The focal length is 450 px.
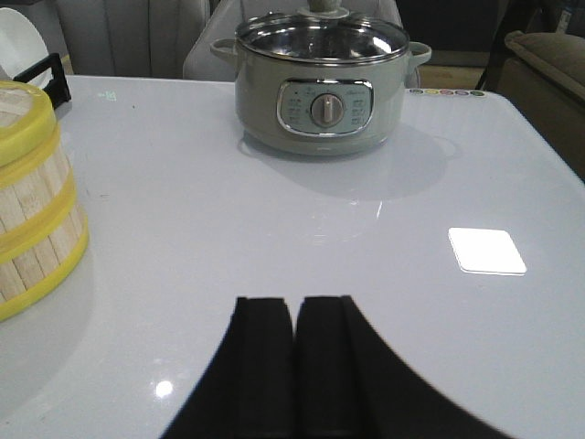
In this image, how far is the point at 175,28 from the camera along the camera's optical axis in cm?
140.2

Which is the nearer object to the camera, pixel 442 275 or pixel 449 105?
pixel 442 275

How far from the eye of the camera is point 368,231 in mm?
498

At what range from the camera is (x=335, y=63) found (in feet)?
1.751

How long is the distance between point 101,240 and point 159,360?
0.175 metres

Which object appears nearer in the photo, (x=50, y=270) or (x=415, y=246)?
(x=50, y=270)

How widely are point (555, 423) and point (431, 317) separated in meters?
0.116

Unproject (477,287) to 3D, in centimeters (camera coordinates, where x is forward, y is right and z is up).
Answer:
(43.6, 18.1, -7.6)

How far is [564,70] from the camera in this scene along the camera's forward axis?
4.249 feet

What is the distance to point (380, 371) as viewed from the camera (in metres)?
0.084

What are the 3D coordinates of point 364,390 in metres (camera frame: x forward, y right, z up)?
(0.079, 0.013, -0.032)

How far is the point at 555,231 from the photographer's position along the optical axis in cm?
51.4

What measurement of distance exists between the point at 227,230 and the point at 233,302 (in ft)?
0.348

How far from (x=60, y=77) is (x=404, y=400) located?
810mm

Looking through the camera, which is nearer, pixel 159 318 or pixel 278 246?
pixel 159 318

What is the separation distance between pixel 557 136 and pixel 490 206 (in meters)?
0.947

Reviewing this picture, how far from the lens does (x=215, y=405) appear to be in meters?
0.076

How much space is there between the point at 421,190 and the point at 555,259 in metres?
0.165

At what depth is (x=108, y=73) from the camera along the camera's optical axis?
1520 mm

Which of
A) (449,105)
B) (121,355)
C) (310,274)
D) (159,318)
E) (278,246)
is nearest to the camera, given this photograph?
(121,355)

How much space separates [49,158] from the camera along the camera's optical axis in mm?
393

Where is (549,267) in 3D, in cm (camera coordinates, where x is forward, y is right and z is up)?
(46.4, 26.6, -6.0)

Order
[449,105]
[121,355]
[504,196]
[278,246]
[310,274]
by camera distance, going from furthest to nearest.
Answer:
[449,105], [504,196], [278,246], [310,274], [121,355]
